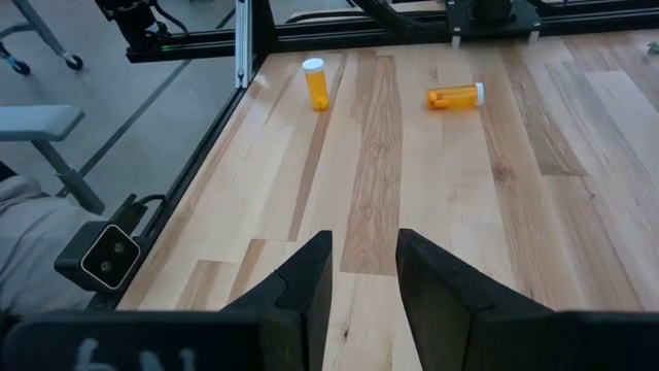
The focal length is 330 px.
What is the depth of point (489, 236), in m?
0.279
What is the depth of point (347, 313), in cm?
25.2
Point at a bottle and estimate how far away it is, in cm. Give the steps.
Position in the image: (456, 97)
Endpoints: (426, 100), (484, 94)
Size in pixels = sqrt((484 - 426)^2 + (100 - 94)^2) = 58 px
Physical size ≈ 6.5 cm
Depth = focal length * physical size / size in pixels = 330 * 6.5 / 58 = 37.0 cm
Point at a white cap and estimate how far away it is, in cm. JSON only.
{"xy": [312, 65], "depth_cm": 40.2}
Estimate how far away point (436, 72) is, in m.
0.468
